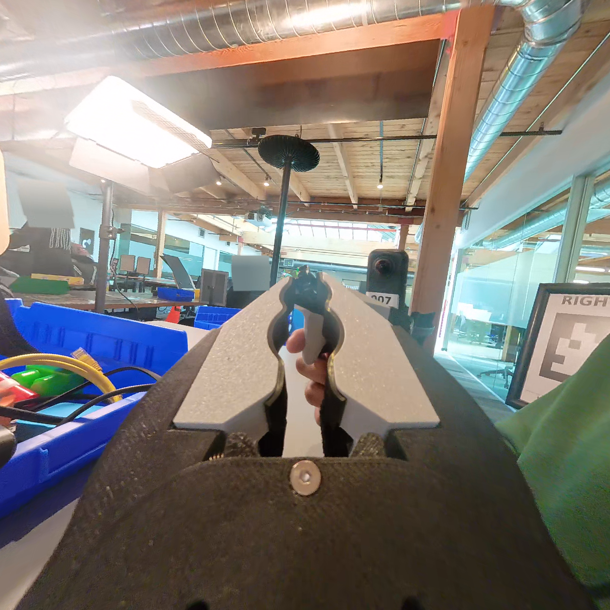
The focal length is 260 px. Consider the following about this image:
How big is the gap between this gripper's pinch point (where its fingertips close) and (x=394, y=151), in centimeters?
486.1

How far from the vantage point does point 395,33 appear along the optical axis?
5.737 ft

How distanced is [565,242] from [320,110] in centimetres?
250.4

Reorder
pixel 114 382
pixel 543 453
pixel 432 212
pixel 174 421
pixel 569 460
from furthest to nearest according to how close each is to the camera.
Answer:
pixel 432 212, pixel 114 382, pixel 543 453, pixel 569 460, pixel 174 421

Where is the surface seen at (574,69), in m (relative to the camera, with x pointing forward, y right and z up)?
(2.392, 2.519, 2.205)

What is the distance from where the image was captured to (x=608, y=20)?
1980 millimetres

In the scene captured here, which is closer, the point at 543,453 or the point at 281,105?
the point at 543,453

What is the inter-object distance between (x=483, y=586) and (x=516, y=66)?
2638 millimetres

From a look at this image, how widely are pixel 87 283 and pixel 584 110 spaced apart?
4.605m

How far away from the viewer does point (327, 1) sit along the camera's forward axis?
142.9cm

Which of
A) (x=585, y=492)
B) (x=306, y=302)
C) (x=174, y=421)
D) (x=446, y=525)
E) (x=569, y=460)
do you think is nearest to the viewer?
(x=446, y=525)

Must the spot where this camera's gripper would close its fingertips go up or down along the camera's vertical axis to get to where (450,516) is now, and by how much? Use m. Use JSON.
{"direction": "down", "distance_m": 0.053}

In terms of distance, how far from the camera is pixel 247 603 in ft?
0.121

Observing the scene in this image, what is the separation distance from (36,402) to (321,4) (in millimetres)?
2176

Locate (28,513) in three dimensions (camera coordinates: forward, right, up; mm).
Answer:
(169, -183, -138)

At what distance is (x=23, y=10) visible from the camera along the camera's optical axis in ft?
7.422

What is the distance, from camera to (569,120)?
2.552 meters

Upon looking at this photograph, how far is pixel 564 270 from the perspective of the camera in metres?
2.354

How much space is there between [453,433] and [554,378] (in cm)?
72.5

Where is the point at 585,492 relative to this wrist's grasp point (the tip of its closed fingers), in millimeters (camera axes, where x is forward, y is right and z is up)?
(31, 202, -151)

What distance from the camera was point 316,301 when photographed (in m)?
0.141

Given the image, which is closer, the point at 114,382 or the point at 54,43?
the point at 114,382

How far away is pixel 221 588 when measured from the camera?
0.125 feet

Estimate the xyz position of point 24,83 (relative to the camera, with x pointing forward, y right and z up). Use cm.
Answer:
(268.9, -294.6, 233.2)

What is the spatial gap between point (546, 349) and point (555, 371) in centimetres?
5.1

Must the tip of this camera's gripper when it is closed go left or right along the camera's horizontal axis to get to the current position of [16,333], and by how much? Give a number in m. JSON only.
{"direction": "left", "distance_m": 0.261}

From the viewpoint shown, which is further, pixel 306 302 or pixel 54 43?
pixel 54 43
